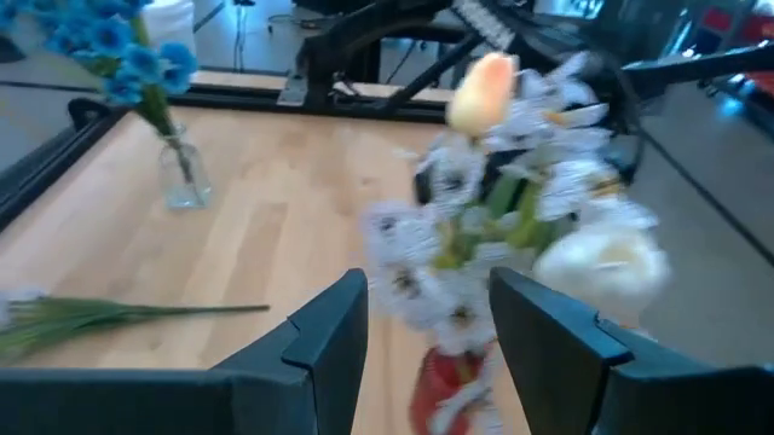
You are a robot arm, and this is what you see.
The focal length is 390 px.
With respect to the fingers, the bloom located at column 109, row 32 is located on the left.
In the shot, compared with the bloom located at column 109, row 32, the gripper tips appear lower.
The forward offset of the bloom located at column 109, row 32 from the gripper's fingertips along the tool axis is 0.324 m.
